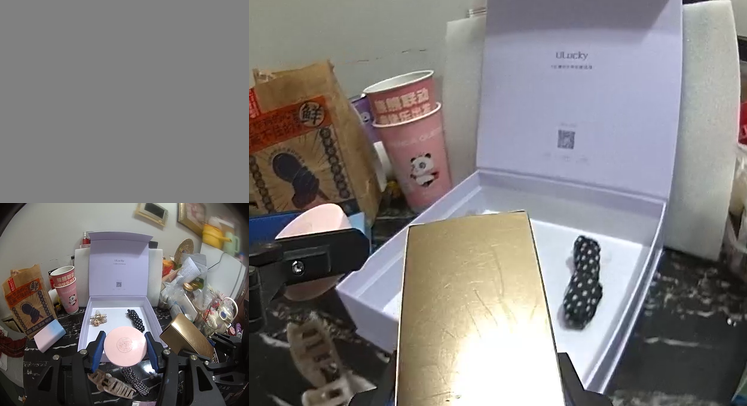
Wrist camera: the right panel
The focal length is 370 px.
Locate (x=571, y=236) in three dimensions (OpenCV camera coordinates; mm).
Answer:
(80, 35, 393)

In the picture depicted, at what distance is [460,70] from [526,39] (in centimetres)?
9.7

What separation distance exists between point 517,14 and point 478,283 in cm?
37.1

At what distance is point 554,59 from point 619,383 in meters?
0.314

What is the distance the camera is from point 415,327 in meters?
0.100

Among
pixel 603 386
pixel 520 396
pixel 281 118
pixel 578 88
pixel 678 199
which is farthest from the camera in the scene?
pixel 281 118

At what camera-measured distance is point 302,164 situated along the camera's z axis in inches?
16.66

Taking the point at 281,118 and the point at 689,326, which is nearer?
the point at 689,326

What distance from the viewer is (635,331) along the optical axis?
10.88 inches

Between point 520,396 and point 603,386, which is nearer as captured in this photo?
point 520,396

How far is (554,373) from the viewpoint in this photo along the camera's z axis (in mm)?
86

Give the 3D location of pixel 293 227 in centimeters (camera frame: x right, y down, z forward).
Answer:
(-10.1, 0.9, 16.2)

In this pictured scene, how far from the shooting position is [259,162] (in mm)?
410

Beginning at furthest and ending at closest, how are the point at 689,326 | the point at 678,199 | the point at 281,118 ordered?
the point at 281,118 > the point at 678,199 > the point at 689,326

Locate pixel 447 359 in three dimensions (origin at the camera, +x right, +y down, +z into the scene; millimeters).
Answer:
(-13, 41, 91)

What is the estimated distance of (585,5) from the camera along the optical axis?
0.343 metres

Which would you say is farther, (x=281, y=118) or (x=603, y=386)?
(x=281, y=118)

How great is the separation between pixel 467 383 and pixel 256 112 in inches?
17.40

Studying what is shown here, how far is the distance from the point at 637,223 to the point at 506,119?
182mm

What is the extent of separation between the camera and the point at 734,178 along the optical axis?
291 millimetres

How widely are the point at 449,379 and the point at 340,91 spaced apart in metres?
0.442

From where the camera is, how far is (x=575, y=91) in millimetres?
363

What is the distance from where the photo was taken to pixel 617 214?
0.363 m
